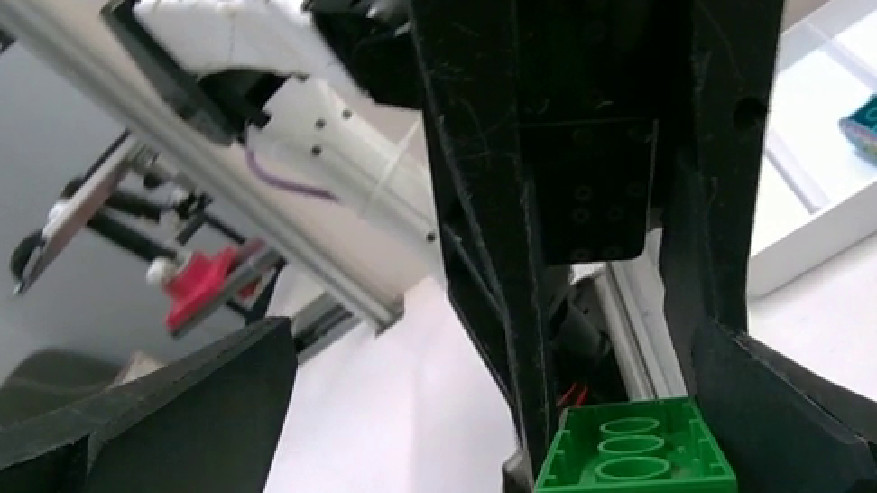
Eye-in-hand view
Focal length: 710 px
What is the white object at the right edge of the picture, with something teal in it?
A white box or tray

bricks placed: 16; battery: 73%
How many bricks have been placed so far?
16 bricks have been placed.

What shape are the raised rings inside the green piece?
They are round, like short hollow tubes.

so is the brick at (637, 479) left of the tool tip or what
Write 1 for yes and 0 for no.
0

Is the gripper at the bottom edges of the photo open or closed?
The gripper is open, with a wide gap between its two fingers.

